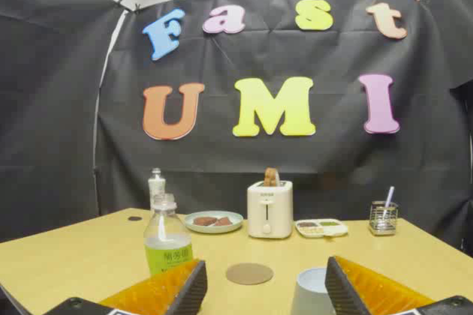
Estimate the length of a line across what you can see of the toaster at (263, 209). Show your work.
Real span ≈ 12.8 cm
Opposite edges: (247, 209), (292, 209)
Apparent span = 292 - 247 = 45 px
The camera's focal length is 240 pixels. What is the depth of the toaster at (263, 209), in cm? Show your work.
Depth = focal length · real span / apparent span = 240 · 12.8 / 45 = 68.3 cm
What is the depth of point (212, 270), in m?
0.447
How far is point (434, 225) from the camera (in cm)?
87.2
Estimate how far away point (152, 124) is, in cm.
101.9
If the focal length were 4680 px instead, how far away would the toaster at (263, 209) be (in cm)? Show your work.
Depth = focal length · real span / apparent span = 4680 · 12.8 / 45 = 1331.2 cm
